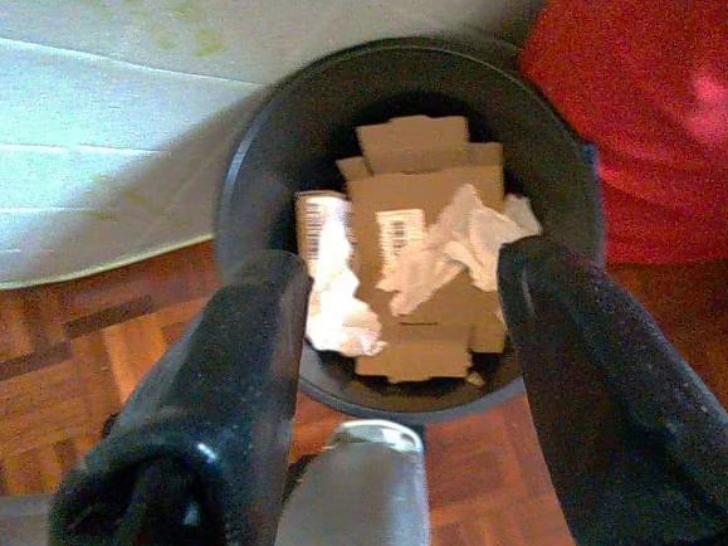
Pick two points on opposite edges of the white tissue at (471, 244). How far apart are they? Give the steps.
True size ≈ 15.6 cm
Edge pixels: (410, 312), (516, 196)
Apparent size = √((516 − 410)² + (312 − 196)²) = 157 px
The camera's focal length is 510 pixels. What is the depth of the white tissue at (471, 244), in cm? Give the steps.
Depth = focal length × true size ÷ apparent size = 510 × 15.6 ÷ 157 = 50.7 cm
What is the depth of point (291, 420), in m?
0.085
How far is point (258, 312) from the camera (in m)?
0.069
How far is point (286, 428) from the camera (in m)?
0.077
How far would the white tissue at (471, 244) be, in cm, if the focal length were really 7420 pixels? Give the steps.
Depth = focal length × true size ÷ apparent size = 7420 × 15.6 ÷ 157 = 737.3 cm
